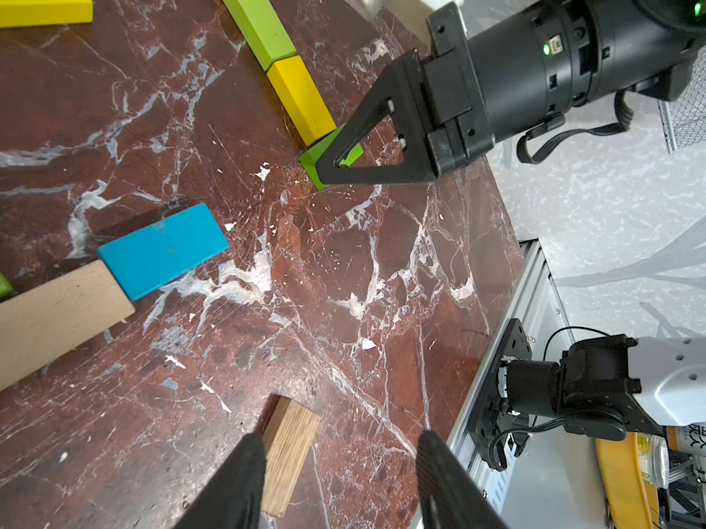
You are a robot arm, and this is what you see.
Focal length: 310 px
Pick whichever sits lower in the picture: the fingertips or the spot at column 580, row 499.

In the picture, the spot at column 580, row 499 appears lower than the fingertips.

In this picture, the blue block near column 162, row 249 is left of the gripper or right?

The answer is left.

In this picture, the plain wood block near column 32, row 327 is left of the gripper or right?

The answer is left.

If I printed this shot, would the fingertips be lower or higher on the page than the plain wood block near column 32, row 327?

The fingertips are lower in the shot.

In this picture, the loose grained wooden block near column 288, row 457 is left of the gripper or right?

The answer is left.

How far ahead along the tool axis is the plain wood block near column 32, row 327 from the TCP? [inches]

Around 1.8 in to go.

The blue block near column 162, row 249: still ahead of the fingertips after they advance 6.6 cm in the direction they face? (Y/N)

Y

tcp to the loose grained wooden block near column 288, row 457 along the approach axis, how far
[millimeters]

About 65 mm, forward only.

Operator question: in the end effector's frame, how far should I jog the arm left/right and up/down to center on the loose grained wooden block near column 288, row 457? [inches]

Move the gripper 1.3 in to the left and 4.0 in down.

